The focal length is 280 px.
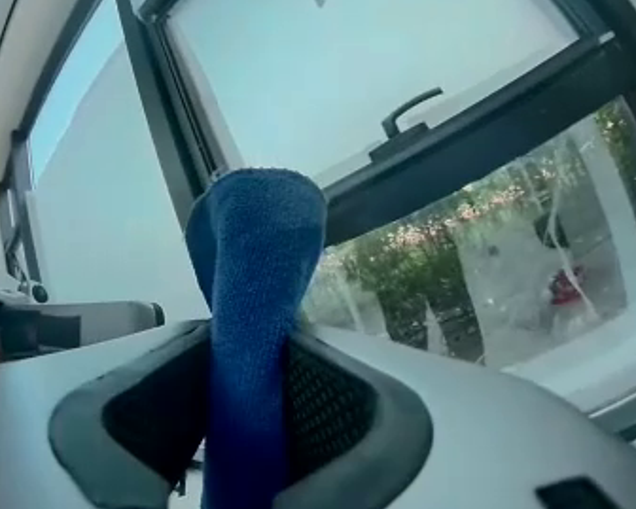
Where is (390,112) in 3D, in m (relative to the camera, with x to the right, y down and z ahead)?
(0.147, -0.257, 0.498)

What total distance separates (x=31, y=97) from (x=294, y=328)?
216.6 cm

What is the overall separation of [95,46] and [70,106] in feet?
1.11

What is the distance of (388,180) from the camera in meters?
0.50

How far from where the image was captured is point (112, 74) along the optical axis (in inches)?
28.35

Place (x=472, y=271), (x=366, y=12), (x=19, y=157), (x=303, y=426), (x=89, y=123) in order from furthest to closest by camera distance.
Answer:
1. (x=19, y=157)
2. (x=89, y=123)
3. (x=472, y=271)
4. (x=366, y=12)
5. (x=303, y=426)

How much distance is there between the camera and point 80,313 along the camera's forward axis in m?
0.13

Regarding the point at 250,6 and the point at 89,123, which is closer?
the point at 250,6

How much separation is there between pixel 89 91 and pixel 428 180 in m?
1.27

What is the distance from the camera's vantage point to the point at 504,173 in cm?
51.3

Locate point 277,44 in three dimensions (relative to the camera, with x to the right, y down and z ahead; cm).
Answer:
(-7.4, -47.3, 53.2)

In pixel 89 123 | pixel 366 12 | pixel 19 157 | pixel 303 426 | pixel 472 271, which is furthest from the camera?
pixel 19 157

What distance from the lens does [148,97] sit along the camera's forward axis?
593mm

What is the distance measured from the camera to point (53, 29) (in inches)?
28.66

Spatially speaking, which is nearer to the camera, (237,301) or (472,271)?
(237,301)

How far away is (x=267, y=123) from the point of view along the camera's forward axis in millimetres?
595

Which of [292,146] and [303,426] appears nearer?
[303,426]

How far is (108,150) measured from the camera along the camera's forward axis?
0.80 meters

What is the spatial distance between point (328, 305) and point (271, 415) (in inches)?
24.39

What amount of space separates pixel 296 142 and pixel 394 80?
0.24m

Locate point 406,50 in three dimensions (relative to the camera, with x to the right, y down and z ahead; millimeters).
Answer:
(185, -366, 451)

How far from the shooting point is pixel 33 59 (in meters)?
0.80

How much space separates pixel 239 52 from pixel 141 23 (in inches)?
15.71
